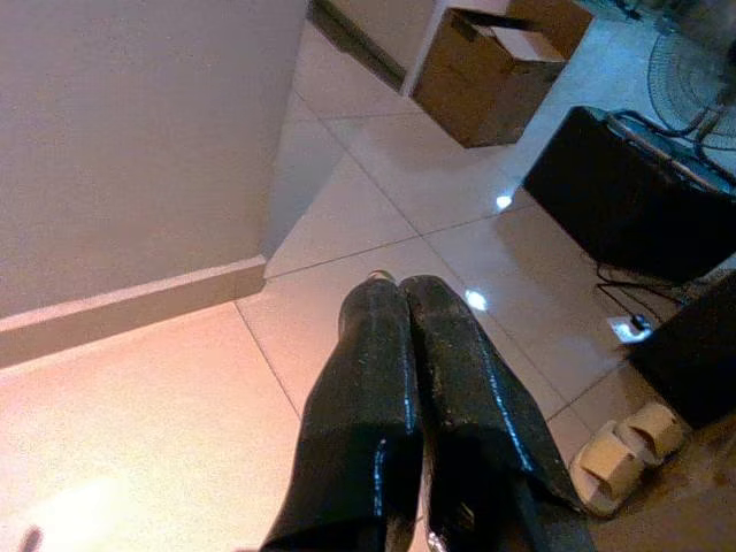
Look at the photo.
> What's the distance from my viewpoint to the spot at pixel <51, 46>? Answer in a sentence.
Along the camera's viewing axis, the spot at pixel <51, 46> is 46.4cm out.
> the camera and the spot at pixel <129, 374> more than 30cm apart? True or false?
true
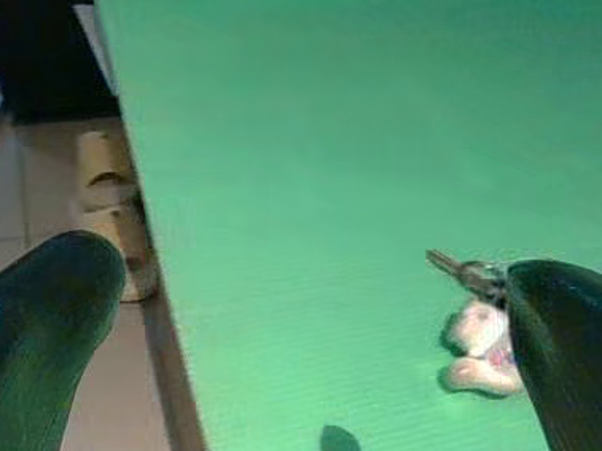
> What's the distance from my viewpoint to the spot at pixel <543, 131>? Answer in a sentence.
Along the camera's viewing axis, the spot at pixel <543, 131> is 37.0cm out.
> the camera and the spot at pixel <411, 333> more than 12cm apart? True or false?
true
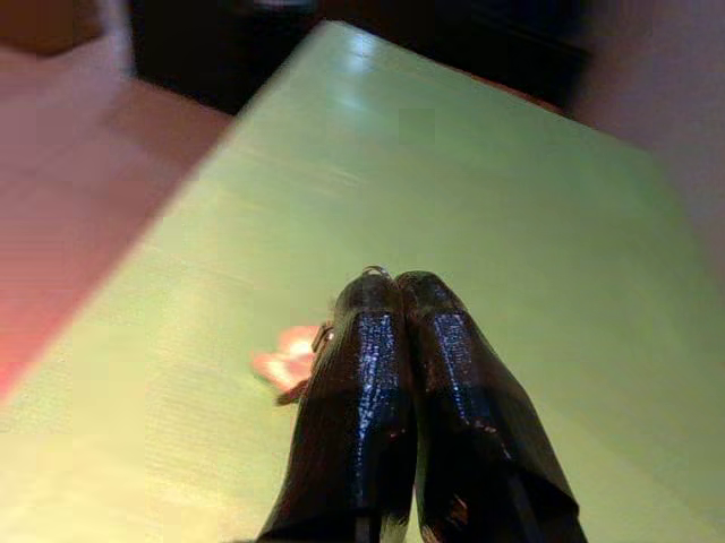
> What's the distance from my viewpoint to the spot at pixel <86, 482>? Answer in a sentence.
Along the camera's viewing axis, the spot at pixel <86, 482> is 17.1cm out.
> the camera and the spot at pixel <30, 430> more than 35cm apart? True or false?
false
